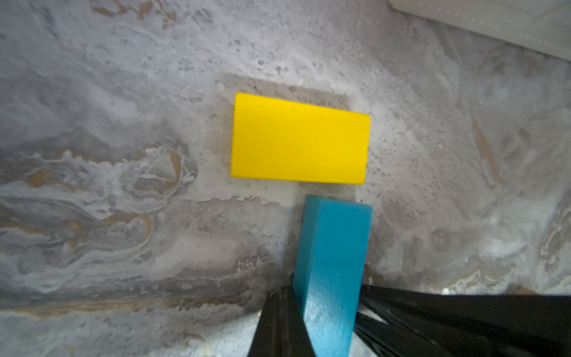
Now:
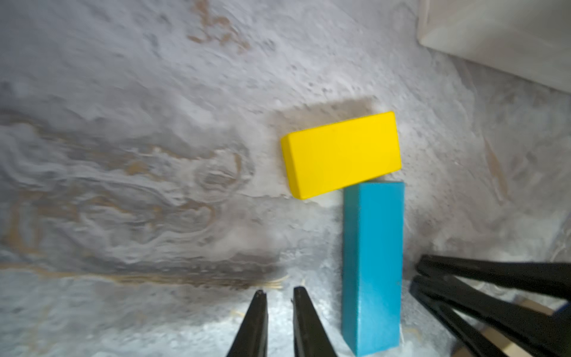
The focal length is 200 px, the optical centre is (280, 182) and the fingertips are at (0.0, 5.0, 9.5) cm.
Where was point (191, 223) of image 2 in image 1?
[122, 238]
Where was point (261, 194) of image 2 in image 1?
[208, 198]
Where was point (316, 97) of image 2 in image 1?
[269, 77]
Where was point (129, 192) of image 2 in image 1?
[36, 208]
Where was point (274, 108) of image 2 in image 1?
[215, 93]
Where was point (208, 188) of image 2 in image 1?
[140, 196]
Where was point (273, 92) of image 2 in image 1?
[214, 74]
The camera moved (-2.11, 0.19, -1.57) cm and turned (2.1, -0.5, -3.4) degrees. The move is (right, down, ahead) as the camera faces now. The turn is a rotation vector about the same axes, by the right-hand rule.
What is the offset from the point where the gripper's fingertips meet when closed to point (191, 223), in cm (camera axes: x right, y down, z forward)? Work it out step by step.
In image 1: (122, 238)
Lens distortion: small
Without the rotation = (122, 238) rotated by (-2.1, 0.5, 3.4) degrees = (120, 236)
Shift in x = 120 − 191 = -71 px
Pixels from centre = 120 − 280 = -160 px
Depth = (focal length × move right − pixels from centre × move ahead) ÷ shift = (200 × (-2.11) − (-160) × (-1.57)) ÷ (-71) = (-422 − 251.2) ÷ (-71) = -673.2 ÷ (-71) = 9.5 cm
Right of the camera = (x − centre x) × depth ÷ focal length = (191 − 280) × 9.5 ÷ 200 = -4.2 cm
Down from the camera = (y − centre y) × depth ÷ focal length = (223 − 182) × 9.5 ÷ 200 = 1.9 cm
Offset = (right, down, depth) − fingertips = (-4.2, 1.9, 9.5) − (0.0, 5.0, 9.5) = (-4.2, -3.1, 0.0) cm
Between the fingers? no
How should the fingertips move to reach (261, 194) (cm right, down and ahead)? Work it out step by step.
In image 1: (208, 198)
Lens distortion: small
Without the rotation = (208, 198) rotated by (-2.1, 0.5, 3.4) degrees = (209, 201)
Shift in x = 209 − 261 = -52 px
Pixels from centre = 209 − 280 = -71 px
Depth = (focal length × move right − pixels from centre × move ahead) ÷ shift = (200 × (-2.11) − (-71) × (-1.57)) ÷ (-52) = (-422 − 111.47) ÷ (-52) = -533.47 ÷ (-52) = 10.3 cm
Right of the camera = (x − centre x) × depth ÷ focal length = (261 − 280) × 10.3 ÷ 200 = -1.0 cm
Down from the camera = (y − centre y) × depth ÷ focal length = (194 − 182) × 10.3 ÷ 200 = 0.6 cm
Offset = (right, down, depth) − fingertips = (-1.0, 0.6, 10.3) − (0.0, 5.0, 9.5) = (-1.0, -4.4, 0.8) cm
Between the fingers? no
